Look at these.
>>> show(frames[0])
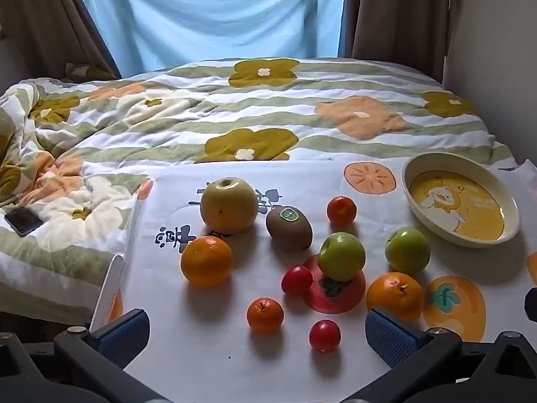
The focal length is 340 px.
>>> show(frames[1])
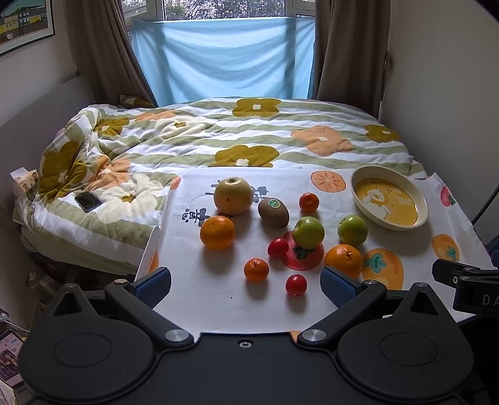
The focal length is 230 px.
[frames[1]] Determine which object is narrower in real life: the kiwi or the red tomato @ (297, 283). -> The red tomato.
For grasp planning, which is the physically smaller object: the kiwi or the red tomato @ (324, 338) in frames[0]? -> The red tomato.
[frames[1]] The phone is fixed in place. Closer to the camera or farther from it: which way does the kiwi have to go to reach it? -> Farther.
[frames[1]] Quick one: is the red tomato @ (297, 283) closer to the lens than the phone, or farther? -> Closer.
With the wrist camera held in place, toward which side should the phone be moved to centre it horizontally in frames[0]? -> Right.
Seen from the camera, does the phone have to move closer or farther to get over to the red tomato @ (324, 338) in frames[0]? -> Closer.
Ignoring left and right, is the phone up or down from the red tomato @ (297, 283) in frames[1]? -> Up.
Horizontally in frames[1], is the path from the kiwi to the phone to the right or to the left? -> Left.
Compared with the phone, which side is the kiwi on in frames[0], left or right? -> Right.
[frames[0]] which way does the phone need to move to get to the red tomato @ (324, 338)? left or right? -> Right.
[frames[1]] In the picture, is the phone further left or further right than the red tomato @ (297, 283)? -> Left.
